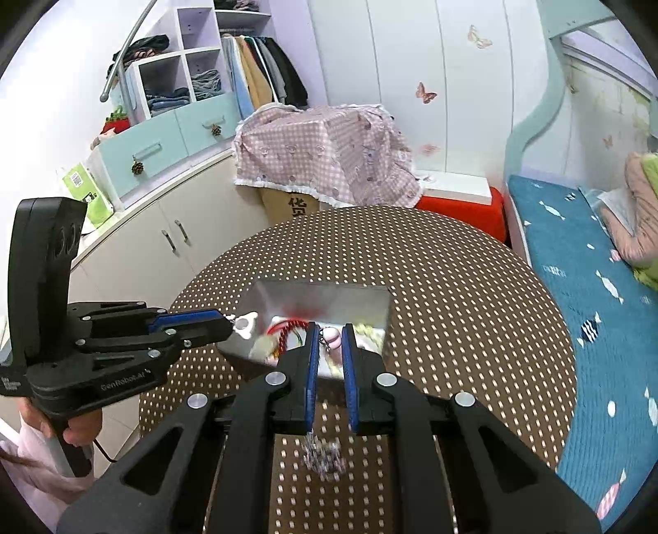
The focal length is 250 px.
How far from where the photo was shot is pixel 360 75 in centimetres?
117.8

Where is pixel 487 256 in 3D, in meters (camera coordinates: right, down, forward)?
(0.235, -0.018, 0.321)

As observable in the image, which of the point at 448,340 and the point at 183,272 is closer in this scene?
the point at 448,340

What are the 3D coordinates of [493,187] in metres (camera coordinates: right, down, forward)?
(0.996, -0.484, 1.246)

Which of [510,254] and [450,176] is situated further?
[450,176]

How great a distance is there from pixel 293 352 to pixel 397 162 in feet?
4.36

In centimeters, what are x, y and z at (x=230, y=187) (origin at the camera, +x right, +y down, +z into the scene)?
(-44.6, -36.6, 105.3)

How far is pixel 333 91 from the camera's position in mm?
1310

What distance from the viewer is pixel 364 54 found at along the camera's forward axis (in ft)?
3.52

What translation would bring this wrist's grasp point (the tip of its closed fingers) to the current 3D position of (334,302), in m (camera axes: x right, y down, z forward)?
(0.005, -0.001, 0.126)

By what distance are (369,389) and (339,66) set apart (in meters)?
1.67

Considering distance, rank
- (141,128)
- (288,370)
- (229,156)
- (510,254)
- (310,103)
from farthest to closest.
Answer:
1. (310,103)
2. (229,156)
3. (141,128)
4. (510,254)
5. (288,370)

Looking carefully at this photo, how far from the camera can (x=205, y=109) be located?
896 mm

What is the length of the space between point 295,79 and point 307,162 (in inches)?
28.66

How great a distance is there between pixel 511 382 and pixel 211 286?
0.42 metres

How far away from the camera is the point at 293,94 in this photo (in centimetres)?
122.0

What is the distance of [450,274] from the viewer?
0.31 meters

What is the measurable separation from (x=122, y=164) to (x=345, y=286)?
980 mm

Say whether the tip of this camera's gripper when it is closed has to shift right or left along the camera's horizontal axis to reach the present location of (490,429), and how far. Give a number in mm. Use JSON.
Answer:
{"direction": "right", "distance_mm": 43}

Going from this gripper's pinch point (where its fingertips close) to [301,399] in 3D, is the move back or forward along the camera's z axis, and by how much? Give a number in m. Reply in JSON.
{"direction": "back", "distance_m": 0.058}

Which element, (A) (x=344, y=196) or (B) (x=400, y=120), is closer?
(A) (x=344, y=196)

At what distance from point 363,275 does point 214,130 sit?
1.07 meters

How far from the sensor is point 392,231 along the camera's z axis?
409 mm

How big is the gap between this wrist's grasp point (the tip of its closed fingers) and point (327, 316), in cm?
14.6

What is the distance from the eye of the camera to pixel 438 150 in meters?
1.30

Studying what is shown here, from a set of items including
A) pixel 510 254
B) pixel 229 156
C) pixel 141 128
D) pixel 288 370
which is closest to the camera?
pixel 288 370

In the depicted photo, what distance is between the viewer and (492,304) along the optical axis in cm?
25.9
